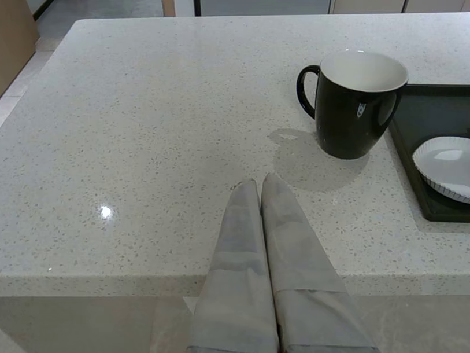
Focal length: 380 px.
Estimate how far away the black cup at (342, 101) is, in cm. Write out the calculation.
Actual size ≈ 11.6 cm
Opposite edges: (321, 147), (366, 52)
Apparent size = √((366 − 321)² + (147 − 52)²) = 105 px
Distance = focal length × actual size / apparent size = 380 × 11.6 / 105 = 42.0 cm
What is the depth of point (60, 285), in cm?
35.6
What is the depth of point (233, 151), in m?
0.463
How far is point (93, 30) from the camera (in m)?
0.722
